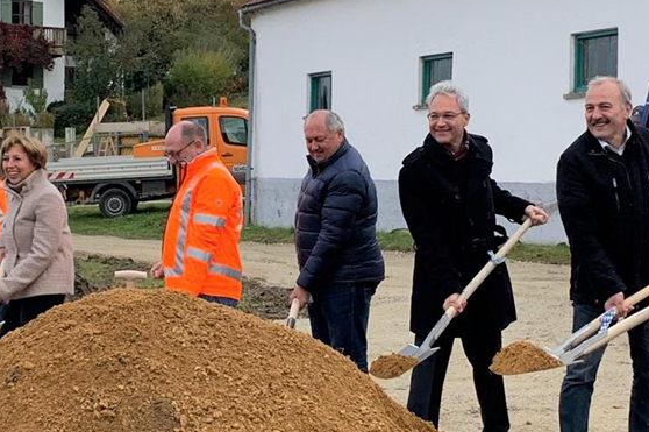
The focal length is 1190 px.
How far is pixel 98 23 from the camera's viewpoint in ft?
163

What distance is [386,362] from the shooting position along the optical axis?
5.79 metres

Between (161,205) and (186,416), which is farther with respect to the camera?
(161,205)

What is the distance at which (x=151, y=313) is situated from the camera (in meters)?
4.82

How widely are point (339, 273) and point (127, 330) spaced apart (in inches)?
74.4

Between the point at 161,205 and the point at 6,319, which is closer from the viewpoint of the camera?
the point at 6,319

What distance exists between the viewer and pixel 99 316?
15.8ft

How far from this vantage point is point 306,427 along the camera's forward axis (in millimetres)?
4509

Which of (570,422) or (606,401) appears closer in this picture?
(570,422)

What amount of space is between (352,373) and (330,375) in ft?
0.67

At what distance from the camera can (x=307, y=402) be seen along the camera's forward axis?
467 centimetres

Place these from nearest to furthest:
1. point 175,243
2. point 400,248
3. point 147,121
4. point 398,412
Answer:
point 398,412
point 175,243
point 400,248
point 147,121

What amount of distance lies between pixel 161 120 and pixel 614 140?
37.3 m

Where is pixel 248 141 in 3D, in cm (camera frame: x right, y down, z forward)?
(-169, -165, 2645)

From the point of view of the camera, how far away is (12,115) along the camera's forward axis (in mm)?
47261

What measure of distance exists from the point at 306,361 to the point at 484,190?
159 cm

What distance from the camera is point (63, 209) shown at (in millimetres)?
6962

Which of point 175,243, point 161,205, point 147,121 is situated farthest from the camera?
point 147,121

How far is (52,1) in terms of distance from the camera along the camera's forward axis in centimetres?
5227

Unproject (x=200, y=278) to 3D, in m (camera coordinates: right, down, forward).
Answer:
(-0.65, 0.33, 6.22)

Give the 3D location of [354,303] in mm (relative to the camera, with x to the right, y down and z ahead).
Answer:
(160, 472, 6426)

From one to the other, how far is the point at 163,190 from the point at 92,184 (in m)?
1.71

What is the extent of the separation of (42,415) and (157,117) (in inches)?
1616
